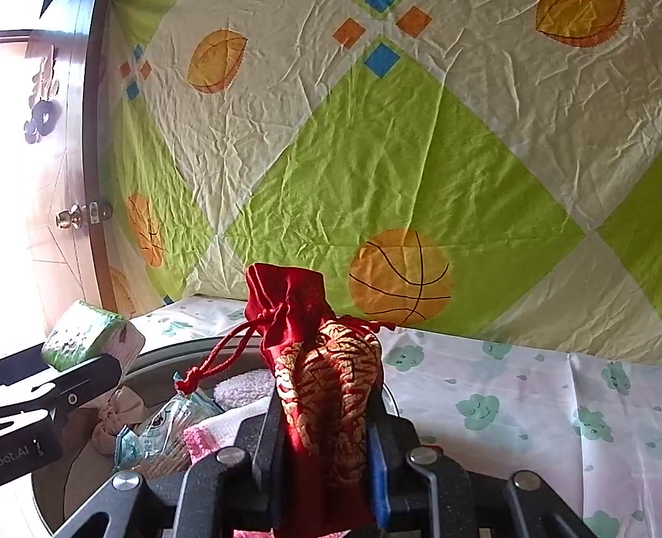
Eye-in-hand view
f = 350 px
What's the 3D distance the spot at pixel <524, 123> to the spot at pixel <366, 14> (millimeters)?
250

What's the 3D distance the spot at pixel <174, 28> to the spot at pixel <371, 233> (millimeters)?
581

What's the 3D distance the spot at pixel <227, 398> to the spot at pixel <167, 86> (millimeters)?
606

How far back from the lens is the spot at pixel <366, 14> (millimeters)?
376

